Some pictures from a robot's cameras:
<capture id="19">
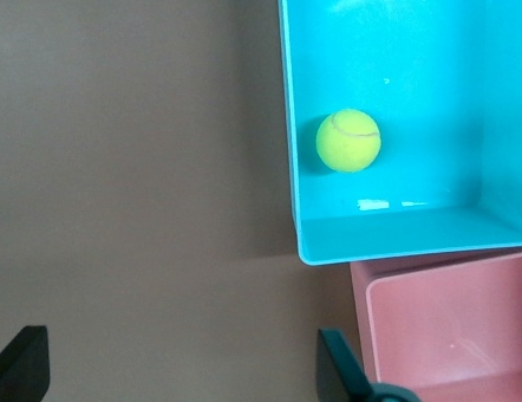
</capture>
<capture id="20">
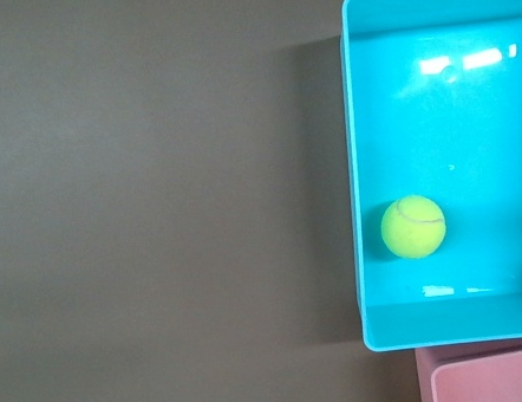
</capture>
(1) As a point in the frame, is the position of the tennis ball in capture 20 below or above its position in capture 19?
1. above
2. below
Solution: 2
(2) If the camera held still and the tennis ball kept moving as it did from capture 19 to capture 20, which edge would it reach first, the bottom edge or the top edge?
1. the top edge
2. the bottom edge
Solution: 2
